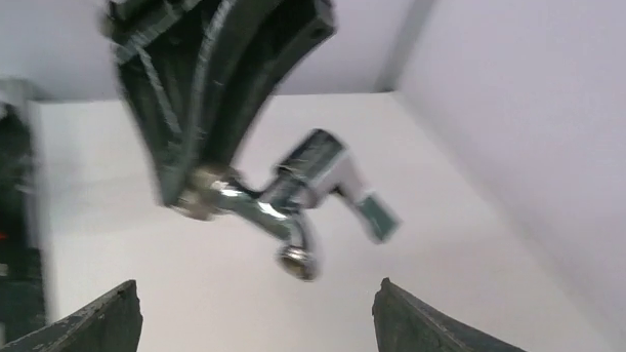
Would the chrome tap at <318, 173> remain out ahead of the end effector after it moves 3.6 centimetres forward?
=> Yes
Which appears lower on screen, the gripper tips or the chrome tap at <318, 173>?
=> The gripper tips
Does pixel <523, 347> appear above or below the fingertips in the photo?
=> Below
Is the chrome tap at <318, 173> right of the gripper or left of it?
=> Right
